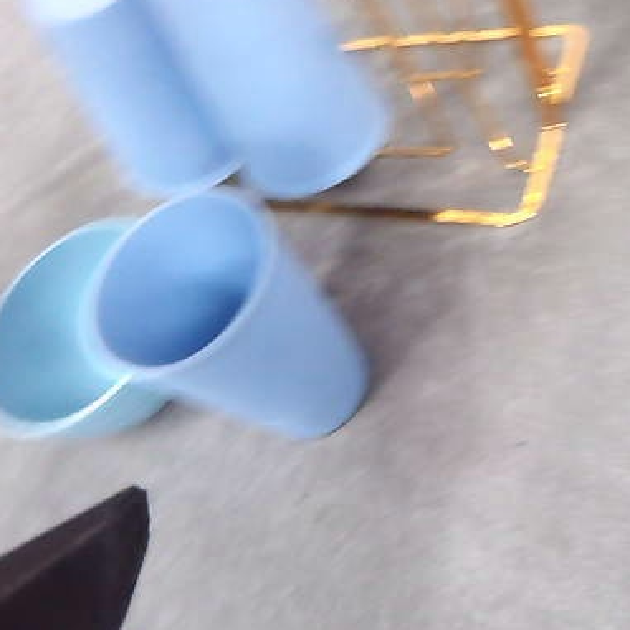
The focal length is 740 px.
the cup near (237, 334) forward distance from tips along the approach axis: 14.2 cm
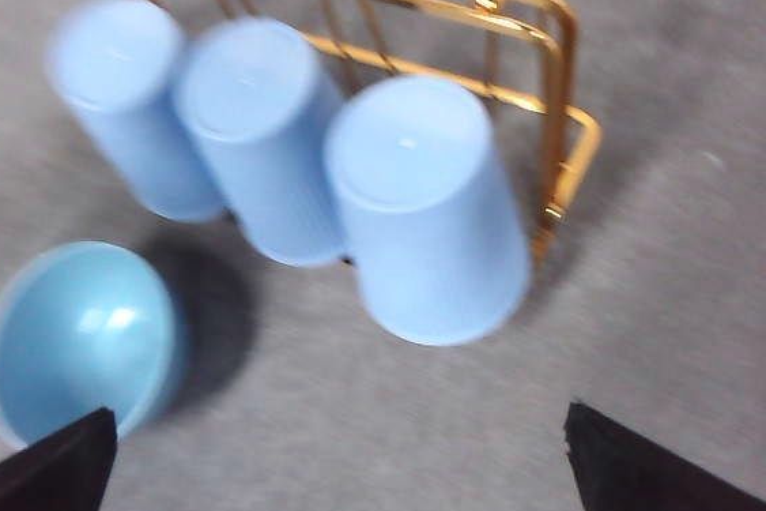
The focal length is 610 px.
the bowl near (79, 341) forward distance from tips along the approach axis: 24.3 cm
